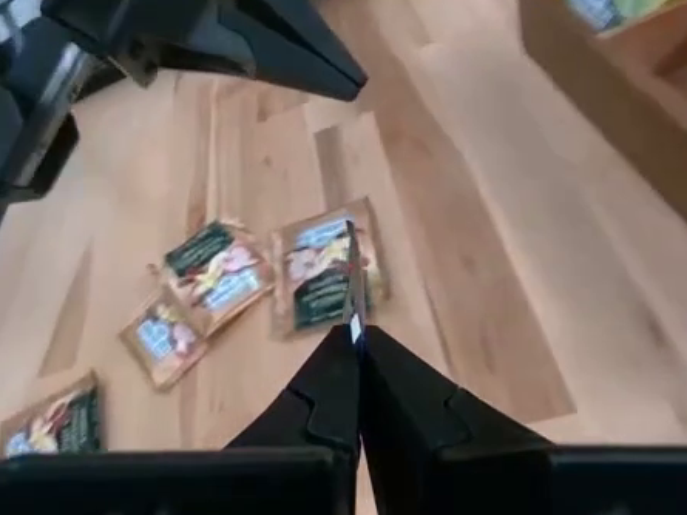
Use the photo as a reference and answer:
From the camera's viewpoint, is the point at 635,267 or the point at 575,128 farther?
the point at 575,128

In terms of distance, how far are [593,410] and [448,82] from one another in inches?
8.91

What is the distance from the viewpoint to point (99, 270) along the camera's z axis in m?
0.36

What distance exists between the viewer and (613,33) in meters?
0.24

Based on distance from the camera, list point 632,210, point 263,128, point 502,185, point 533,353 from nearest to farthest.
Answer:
point 533,353 → point 632,210 → point 502,185 → point 263,128

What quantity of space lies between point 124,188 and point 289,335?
0.748ft

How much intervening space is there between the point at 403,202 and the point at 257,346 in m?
0.12

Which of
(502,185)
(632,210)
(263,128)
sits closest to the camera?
(632,210)

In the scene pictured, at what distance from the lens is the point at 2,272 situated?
40.3cm

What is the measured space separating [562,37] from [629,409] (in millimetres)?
190

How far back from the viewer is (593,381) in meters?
0.21

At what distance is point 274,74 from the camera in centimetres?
16.0

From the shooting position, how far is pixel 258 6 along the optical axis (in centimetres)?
15.4

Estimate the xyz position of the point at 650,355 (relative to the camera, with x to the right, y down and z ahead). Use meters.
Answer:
(0.121, 0.039, 0.204)

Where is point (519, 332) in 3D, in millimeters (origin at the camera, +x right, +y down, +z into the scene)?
(78, 33, 227)

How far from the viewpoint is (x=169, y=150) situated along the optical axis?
41.4cm

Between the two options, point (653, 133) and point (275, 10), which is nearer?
point (275, 10)

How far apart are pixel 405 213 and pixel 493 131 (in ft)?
0.24

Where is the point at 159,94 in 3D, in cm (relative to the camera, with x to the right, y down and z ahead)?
(-17.8, -15.7, 47.5)

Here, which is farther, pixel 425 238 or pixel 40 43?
pixel 425 238

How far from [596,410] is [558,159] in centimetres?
13.5

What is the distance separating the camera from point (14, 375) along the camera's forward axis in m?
0.33

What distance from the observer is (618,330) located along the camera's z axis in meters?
0.21
